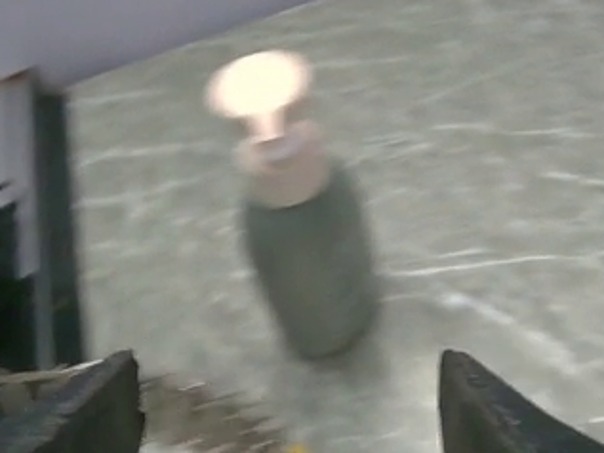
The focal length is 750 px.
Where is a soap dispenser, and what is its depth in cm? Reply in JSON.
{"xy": [302, 216], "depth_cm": 40.9}
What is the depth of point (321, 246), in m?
0.42
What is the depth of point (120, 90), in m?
0.73
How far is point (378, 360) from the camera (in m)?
0.50
